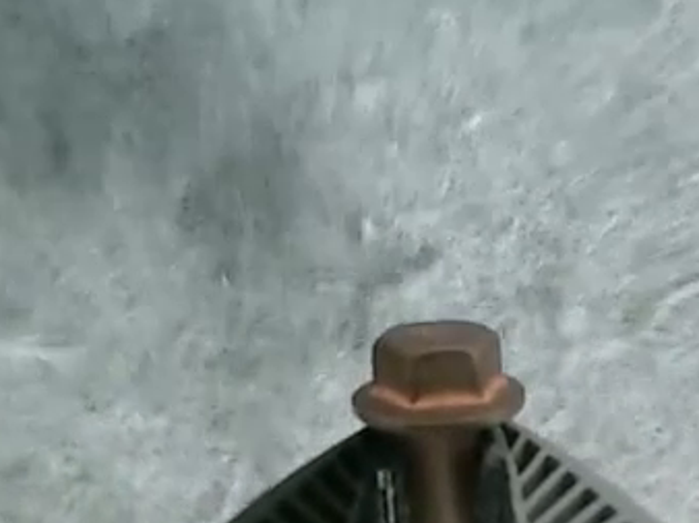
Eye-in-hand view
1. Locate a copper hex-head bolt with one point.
column 441, row 379
